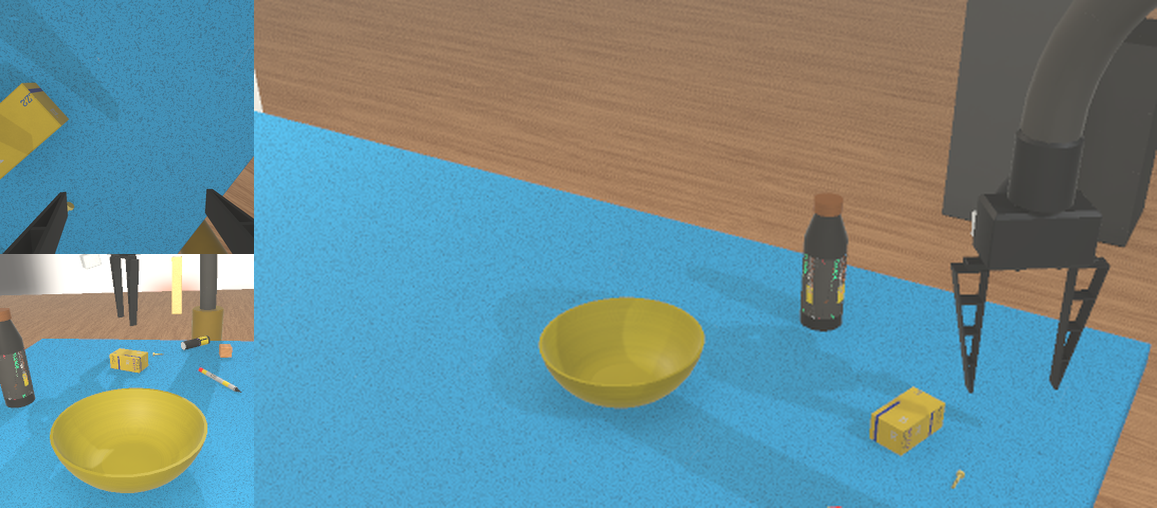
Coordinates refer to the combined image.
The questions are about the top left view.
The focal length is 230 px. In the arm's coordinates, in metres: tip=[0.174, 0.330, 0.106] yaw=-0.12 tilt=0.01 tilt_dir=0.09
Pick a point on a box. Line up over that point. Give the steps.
Box: pixel (11, 131)
Where the gripper would land: (127, 159)
Offset right in the picture: about -0.077 m
Offset up in the picture: about 0.031 m
Picture right, in the arm's axes = (cos(yaw), sin(yaw)) = (cos(-0.12), sin(-0.12)) = (0.993, -0.120)
Picture up, in the arm's axes = (-sin(yaw), cos(yaw)) = (0.120, 0.993)
Move = offset right * picture right + offset up * picture up = -0.077 * (0.993, -0.120) + 0.031 * (0.120, 0.993) = (-0.073, 0.040) m
Goal = tip + move = (0.174, 0.330) + (-0.073, 0.040) = (0.101, 0.370) m
Length of the move = sqrt((-0.073)^2 + 0.040^2) = 0.083 m
Lined up before moving (within 0.02 m)? 0.083 >= 0.02, so no
